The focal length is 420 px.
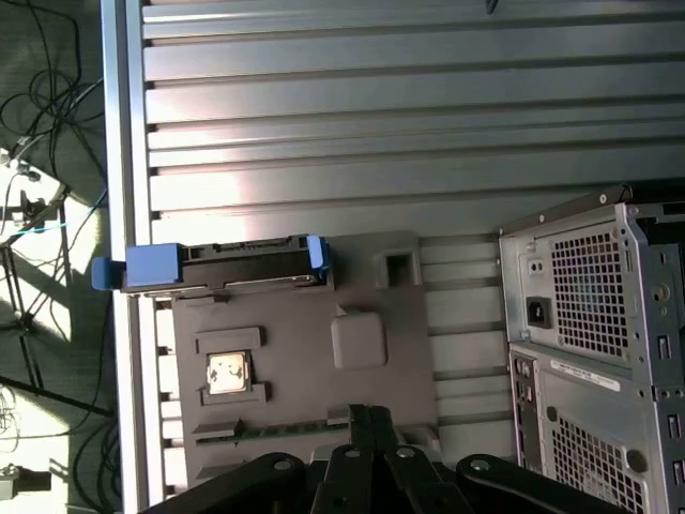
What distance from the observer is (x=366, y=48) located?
15.27 inches

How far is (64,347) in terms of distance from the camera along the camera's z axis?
1.169m

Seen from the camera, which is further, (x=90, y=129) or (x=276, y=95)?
(x=90, y=129)

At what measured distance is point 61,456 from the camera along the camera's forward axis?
1156mm

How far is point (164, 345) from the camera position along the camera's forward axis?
36.9 cm

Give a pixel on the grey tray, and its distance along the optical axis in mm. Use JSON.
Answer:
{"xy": [301, 311], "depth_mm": 366}

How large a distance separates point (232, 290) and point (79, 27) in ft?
4.225

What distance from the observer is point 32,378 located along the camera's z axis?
106.1 centimetres

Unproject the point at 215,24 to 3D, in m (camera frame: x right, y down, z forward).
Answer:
(-0.117, -0.219, 0.385)

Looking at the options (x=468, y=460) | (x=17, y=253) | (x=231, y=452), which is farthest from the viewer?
(x=17, y=253)

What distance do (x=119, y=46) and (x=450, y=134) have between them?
310 millimetres

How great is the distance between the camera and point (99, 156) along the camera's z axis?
119.1 cm

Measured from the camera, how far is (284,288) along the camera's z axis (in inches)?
14.36

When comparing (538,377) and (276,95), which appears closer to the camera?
(538,377)

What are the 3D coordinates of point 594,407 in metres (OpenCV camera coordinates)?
(0.151, 0.087, 0.251)

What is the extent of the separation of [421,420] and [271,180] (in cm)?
24.9

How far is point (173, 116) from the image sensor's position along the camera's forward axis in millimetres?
380

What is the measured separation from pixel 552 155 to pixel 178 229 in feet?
1.138
